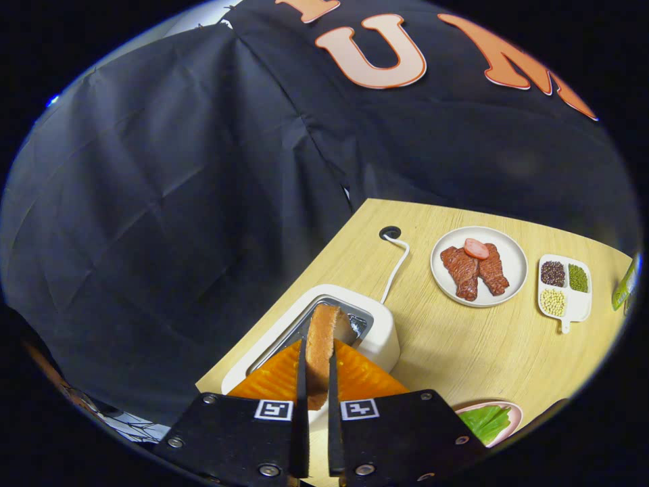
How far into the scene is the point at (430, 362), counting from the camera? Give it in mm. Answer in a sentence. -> In camera coordinates, the point at (430, 362) has a depth of 268 mm.
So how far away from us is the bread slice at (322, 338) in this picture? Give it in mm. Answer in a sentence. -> The depth at the bread slice at (322, 338) is 128 mm.
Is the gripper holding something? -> Yes, a slice of bread.
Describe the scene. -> A gripper with orange fingers holds a slice of bread at a white toaster on a light wooden table. Nearby are a round plate of brown meat-like food, a divided white dish of small grains or beans, and a dish with green leaves. Dark cloth hangs behind the table, with large orange-edged letters on it.
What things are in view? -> A gripper, a bread slice, a white toaster, a wooden table, a plate of meat-like food, a divided dish of grains or beans, a dish of green leaves, dark cloth and large letters.
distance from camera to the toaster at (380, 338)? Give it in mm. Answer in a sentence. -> Relative to the camera, the toaster at (380, 338) sits at a depth of 183 mm.
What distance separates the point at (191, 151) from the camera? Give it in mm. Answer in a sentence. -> The depth of the point at (191, 151) is 540 mm.
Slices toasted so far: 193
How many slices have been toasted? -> 193 slices have been toasted so far.
